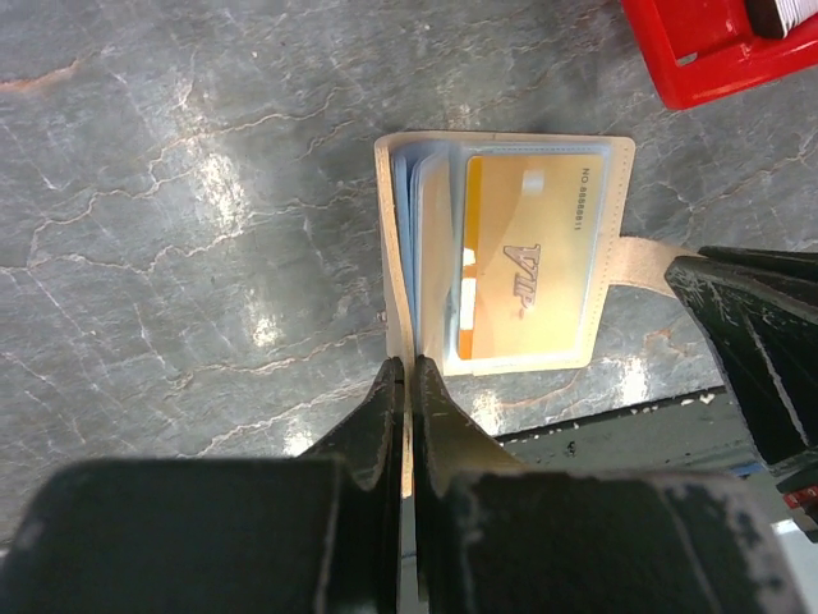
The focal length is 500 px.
**Of the two sideways gaps around the yellow card @ (532, 205), is the gap to the left border the larger one?**
yes

**To get the red tray @ (703, 51) centred in the shot as soon as possible, should the camera turn left or right?**
right

